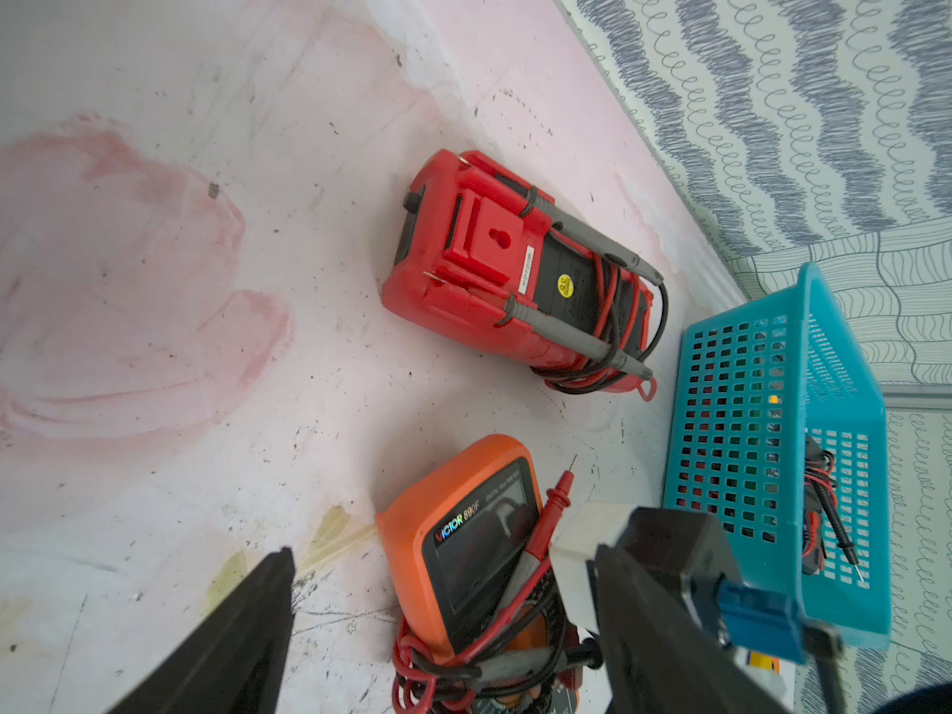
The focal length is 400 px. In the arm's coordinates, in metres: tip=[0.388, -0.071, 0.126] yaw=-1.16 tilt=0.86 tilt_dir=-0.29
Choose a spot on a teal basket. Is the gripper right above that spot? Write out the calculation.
Teal basket: pixel (748, 403)
Where the gripper would land: (301, 497)
Offset right in the picture ≈ 0.335 m
Offset up in the picture ≈ 0.041 m
Picture right, in the arm's axes = (cos(yaw), sin(yaw)) = (cos(-1.16), sin(-1.16)) = (0.399, -0.917)
Picture up, in the arm's axes = (-sin(yaw), cos(yaw)) = (0.917, 0.399)
Move = offset right * picture right + offset up * picture up = 0.335 * (0.399, -0.917) + 0.041 * (0.917, 0.399) = (0.171, -0.291) m
New position = tip + move = (0.388, -0.071) + (0.171, -0.291) = (0.559, -0.362) m
Distance to move = sqrt(0.171^2 + (-0.291)^2) = 0.338 m
Lined up (within 0.02 m)? 0.338 >= 0.02, so no
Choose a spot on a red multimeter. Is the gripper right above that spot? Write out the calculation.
Red multimeter: pixel (501, 273)
Where the gripper would land: (301, 497)
Offset right in the picture ≈ 0.072 m
Offset up in the picture ≈ 0.097 m
Picture right, in the arm's axes = (cos(yaw), sin(yaw)) = (cos(-1.16), sin(-1.16)) = (0.399, -0.917)
Picture up, in the arm's axes = (-sin(yaw), cos(yaw)) = (0.917, 0.399)
Move = offset right * picture right + offset up * picture up = 0.072 * (0.399, -0.917) + 0.097 * (0.917, 0.399) = (0.118, -0.027) m
New position = tip + move = (0.388, -0.071) + (0.118, -0.027) = (0.506, -0.098) m
Distance to move = sqrt(0.118^2 + (-0.027)^2) = 0.121 m
Lined up (within 0.02 m)? 0.121 >= 0.02, so no
